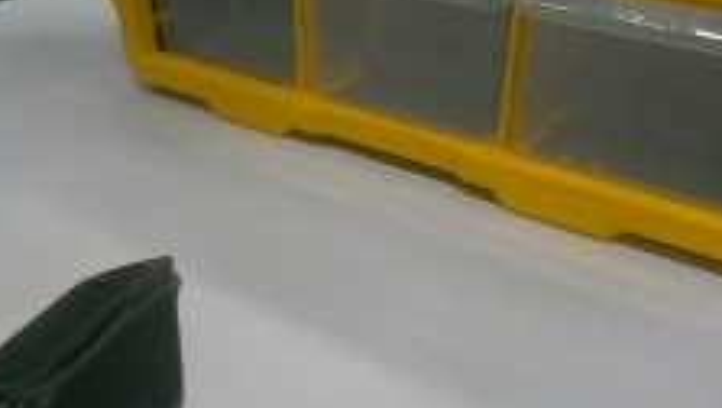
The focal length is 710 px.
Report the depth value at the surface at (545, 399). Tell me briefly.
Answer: 23.2cm or so.
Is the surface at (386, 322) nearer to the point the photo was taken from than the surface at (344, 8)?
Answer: Yep
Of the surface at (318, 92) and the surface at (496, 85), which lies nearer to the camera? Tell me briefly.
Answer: That would be the surface at (496, 85).
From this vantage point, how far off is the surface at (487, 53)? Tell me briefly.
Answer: Its depth is about 32.4cm.
